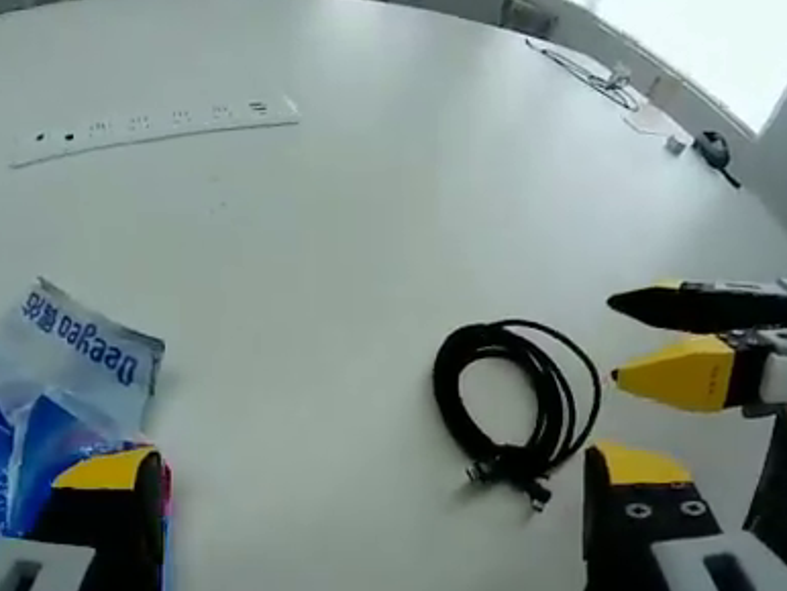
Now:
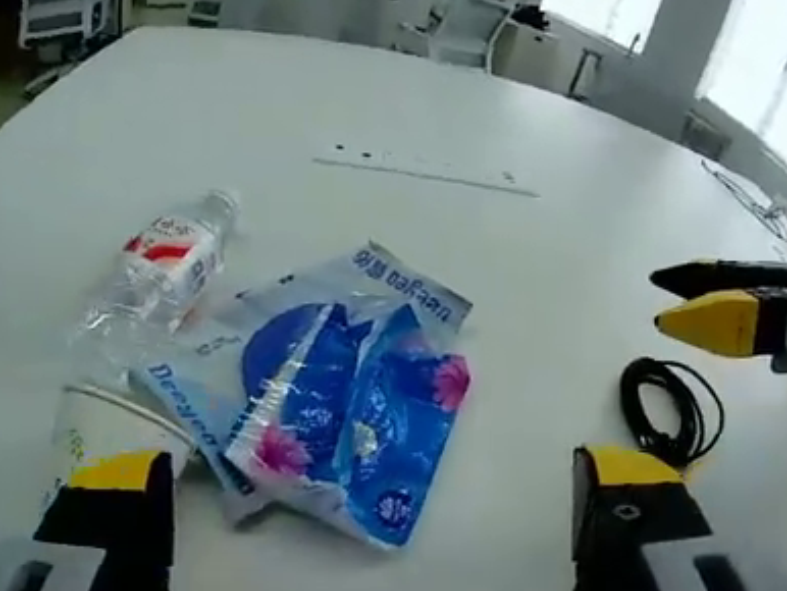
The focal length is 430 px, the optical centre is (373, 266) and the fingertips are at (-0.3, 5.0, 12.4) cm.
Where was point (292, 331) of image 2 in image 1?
out of view
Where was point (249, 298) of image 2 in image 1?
out of view
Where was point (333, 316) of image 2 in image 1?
out of view
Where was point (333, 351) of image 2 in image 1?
out of view
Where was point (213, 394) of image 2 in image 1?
out of view
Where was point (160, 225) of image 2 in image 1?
out of view
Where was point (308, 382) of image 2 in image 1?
out of view
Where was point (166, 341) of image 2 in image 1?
out of view
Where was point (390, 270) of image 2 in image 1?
[61, 314]
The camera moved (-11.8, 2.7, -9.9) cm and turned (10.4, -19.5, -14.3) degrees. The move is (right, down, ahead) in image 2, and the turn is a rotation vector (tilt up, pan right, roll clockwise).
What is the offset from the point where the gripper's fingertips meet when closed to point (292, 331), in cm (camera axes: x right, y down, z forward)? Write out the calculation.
In image 1: out of view, so can't triangulate
Depth by eye ≈ 27.0 cm
Right of the camera = (x − centre x) × depth ÷ focal length = (292 − 373) × 27.0 ÷ 430 = -5.1 cm
Down from the camera = (y − centre y) × depth ÷ focal length = (331 − 266) × 27.0 ÷ 430 = 4.1 cm
From the fingertips = (right, down, depth) − fingertips = (-5.1, 4.1, 27.0) − (-0.3, 5.0, 12.4) = (-4.8, -0.9, 14.6) cm
Is that point where the fingertips would close? no
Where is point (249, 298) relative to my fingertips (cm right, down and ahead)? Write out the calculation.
In image 1: out of view, so can't triangulate
Depth by eye ≈ 28.1 cm
Right of the camera ≈ -8.3 cm
Down from the camera ≈ 2.1 cm
From the fingertips = (right, down, depth) − fingertips = (-8.3, 2.1, 28.1) − (-0.3, 5.0, 12.4) = (-8.0, -2.9, 15.7) cm
Is that point where the fingertips would close? no
